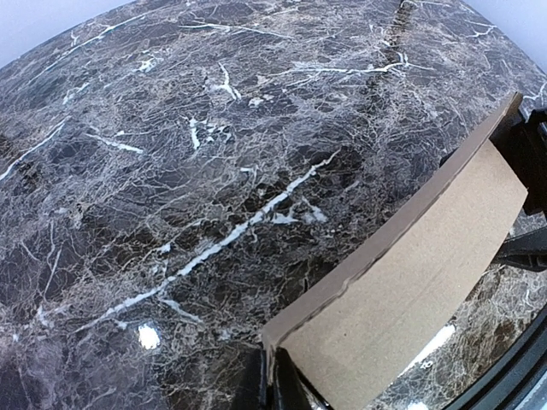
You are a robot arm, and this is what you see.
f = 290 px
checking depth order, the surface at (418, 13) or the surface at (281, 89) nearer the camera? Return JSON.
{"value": "surface at (281, 89)"}
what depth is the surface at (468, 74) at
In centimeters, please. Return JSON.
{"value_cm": 33}
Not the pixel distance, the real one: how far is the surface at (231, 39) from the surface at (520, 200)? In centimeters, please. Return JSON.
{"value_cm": 36}
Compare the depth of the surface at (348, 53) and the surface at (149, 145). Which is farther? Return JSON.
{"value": "surface at (348, 53)"}
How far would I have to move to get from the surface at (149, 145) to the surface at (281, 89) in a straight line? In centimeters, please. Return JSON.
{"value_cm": 15}
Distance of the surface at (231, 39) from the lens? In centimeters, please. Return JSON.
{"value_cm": 34}
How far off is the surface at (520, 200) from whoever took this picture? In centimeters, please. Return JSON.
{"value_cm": 14}
